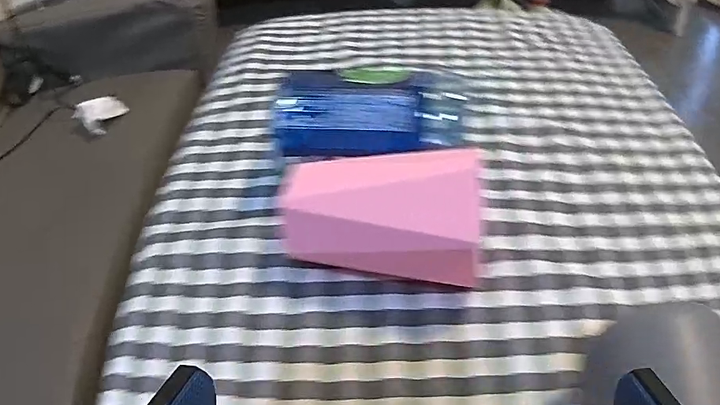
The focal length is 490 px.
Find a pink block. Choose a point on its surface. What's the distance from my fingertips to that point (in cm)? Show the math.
Where the fingertips would meet: at (413, 360), depth: about 13.1 cm
Pink block: at (403, 214), depth: about 21.5 cm
Forward = object depth - fingertip depth = 21.5 - 13.1 = 8.4 cm
Right of the fingertips: about -0.4 cm
Down from the fingertips: about -4.3 cm
Total distance = sqrt(forward^2 + right^2 + down^2) = sqrt(8.4^2 + (-0.4)^2 + (-4.3)^2) = 9.4 cm
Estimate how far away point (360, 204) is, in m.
0.220
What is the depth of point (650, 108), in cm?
36.7
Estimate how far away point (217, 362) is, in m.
0.220
